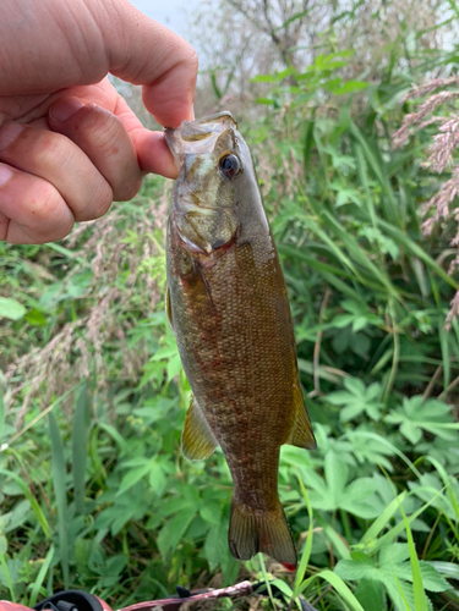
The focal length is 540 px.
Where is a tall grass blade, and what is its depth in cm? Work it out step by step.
Position in the image: (60, 493)
Endpoints: (52, 412), (67, 588)
Apparent size = √((67 − 52)² + (588 − 412)²) = 177 px
Physical size ≈ 20.0 cm
Distance from the camera = focal length × physical size ÷ apparent size = 540 × 20.0 ÷ 177 = 61.0 cm
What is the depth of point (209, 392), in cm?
46.4
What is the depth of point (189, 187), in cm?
45.5
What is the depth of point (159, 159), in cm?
54.2
